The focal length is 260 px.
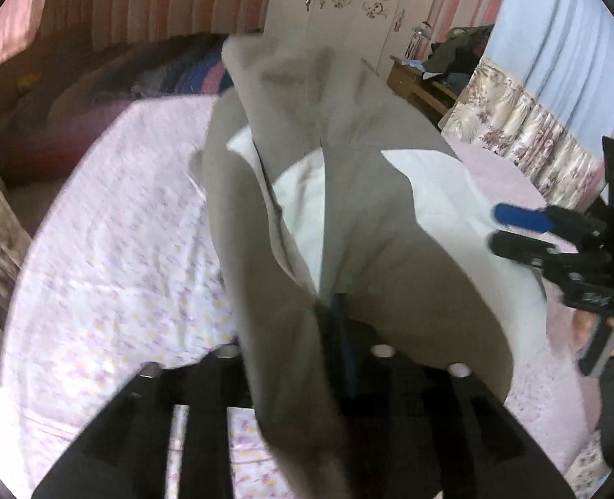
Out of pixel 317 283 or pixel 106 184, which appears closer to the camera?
pixel 317 283

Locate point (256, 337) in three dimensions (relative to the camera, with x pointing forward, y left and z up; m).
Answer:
(0.089, 0.018, -0.032)

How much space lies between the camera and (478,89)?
0.458 m

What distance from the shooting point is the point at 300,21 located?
64.57 inches

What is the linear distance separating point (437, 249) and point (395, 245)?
0.027m

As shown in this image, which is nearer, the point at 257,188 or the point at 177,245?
the point at 257,188

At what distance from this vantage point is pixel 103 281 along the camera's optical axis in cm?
15.0

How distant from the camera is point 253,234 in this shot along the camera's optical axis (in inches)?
4.40

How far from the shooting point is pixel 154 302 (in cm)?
15.3

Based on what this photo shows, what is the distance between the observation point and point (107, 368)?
11.6 centimetres

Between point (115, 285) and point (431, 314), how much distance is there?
20.9cm

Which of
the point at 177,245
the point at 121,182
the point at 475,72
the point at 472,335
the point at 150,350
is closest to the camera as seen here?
the point at 472,335

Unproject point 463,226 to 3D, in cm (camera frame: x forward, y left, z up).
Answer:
(14.7, -10.4, 1.4)

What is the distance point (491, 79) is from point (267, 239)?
71.6 centimetres

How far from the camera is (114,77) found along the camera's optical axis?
2.790 ft

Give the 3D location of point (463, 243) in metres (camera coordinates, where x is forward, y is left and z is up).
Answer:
(0.140, -0.098, 0.003)

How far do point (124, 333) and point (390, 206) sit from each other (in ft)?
0.622

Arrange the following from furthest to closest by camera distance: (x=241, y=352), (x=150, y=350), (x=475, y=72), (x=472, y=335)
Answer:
(x=475, y=72) > (x=150, y=350) > (x=472, y=335) > (x=241, y=352)

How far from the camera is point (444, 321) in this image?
114mm

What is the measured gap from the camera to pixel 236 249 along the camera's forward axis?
0.355 ft

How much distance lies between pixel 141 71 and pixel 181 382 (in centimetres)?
156.5

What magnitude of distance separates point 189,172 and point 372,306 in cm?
22.3

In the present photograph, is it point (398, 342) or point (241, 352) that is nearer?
point (241, 352)
